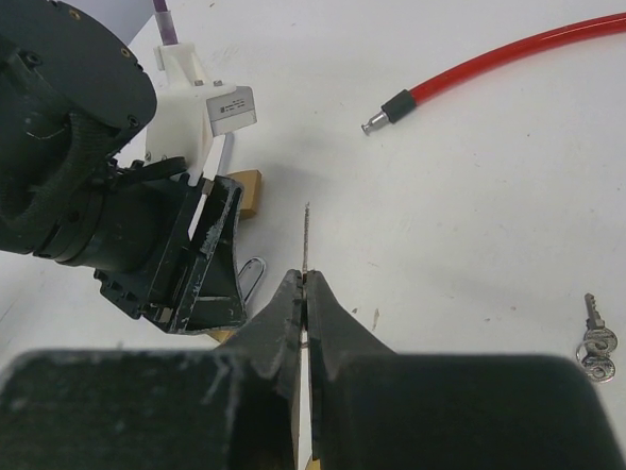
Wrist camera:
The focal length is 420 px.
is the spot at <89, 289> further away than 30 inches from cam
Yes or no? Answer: no
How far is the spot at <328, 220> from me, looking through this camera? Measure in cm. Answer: roughly 33.8 centimeters
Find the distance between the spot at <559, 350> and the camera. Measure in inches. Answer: roughly 9.0 inches
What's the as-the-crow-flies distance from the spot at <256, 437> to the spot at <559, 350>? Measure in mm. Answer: roughly 239 millimeters
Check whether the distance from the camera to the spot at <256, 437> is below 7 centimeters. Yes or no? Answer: yes
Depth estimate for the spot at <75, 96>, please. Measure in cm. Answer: roughly 14.2 centimeters
